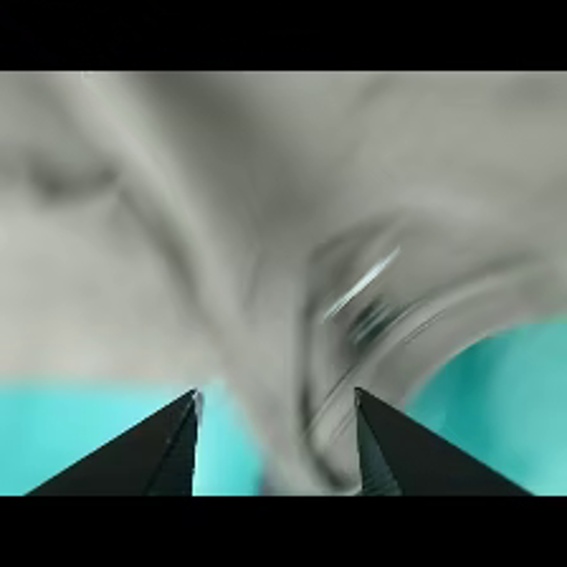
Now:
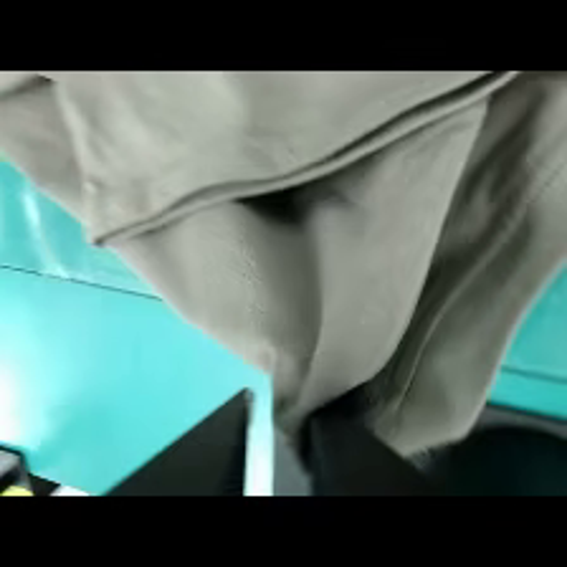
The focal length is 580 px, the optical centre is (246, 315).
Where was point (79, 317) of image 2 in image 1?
[80, 388]
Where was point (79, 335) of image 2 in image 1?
[77, 405]
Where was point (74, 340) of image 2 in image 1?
[70, 409]
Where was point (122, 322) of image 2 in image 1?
[127, 398]
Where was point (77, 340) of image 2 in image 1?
[73, 409]
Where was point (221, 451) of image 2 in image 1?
on the gripper
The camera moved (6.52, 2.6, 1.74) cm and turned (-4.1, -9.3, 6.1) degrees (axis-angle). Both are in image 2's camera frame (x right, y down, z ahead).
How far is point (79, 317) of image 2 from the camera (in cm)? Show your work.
Match in image 1: (80, 388)
Lens distortion: small
Corrected for the turn = (80, 388) rotated by (4.1, 9.3, -6.1) degrees = (185, 356)
Shift in x = 185 - 79 = 106 px
Pixels from centre = 185 - 246 = -61 px
Depth = (focal length * move right - pixels from centre * move ahead) / shift = (580 * 6.52 - (-61) * 1.74) / 106 = (3781.6 - (-106.14)) / 106 = 3887.74 / 106 = 36.7 cm
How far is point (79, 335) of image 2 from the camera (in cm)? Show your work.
Match in image 1: (77, 405)
Lens distortion: small
Corrected for the turn = (77, 405) rotated by (4.1, 9.3, -6.1) degrees = (184, 373)
Shift in x = 184 - 79 = 105 px
Pixels from centre = 184 - 246 = -62 px
Depth = (focal length * move right - pixels from centre * move ahead) / shift = (580 * 6.52 - (-62) * 1.74) / 105 = (3781.6 - (-107.88)) / 105 = 3889.48 / 105 = 37.0 cm
